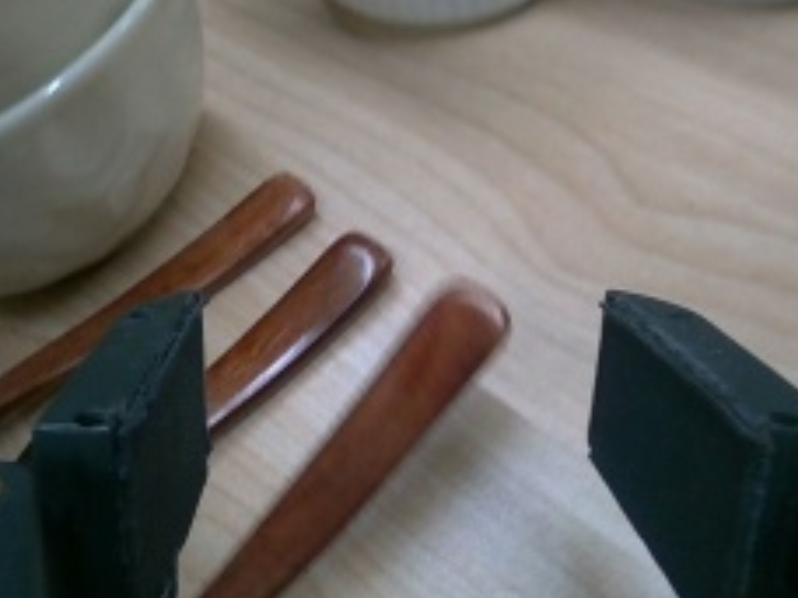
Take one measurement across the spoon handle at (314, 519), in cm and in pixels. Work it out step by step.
Actual size ≈ 1.1 cm
Edge pixels: (285, 495), (334, 535)
Apparent size = √((334 − 285)² + (535 − 495)²) = 63 px
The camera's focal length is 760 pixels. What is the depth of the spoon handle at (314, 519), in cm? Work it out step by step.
Depth = focal length × actual size ÷ apparent size = 760 × 1.1 ÷ 63 = 13.3 cm
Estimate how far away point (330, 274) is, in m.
0.17
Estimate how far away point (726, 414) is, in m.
0.07
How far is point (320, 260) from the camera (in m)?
0.17
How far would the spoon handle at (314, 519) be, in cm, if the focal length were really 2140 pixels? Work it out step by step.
Depth = focal length × actual size ÷ apparent size = 2140 × 1.1 ÷ 63 = 37.4 cm
